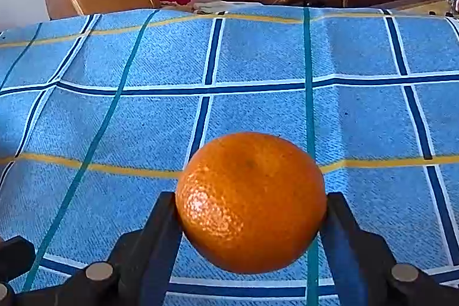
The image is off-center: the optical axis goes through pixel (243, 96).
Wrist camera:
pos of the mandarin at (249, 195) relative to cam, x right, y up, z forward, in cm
(0.0, -2.4, 9.7)
